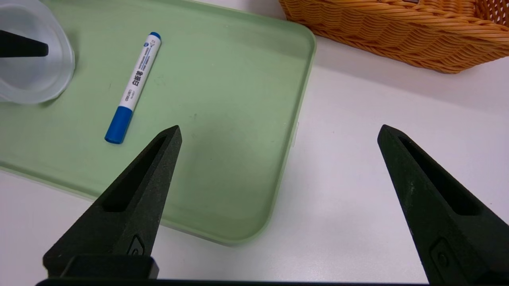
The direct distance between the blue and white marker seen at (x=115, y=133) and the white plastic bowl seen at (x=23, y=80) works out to 11 centimeters.
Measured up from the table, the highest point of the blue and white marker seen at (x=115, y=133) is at 2 centimeters.
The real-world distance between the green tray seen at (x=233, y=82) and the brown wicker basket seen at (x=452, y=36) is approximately 22 centimeters.
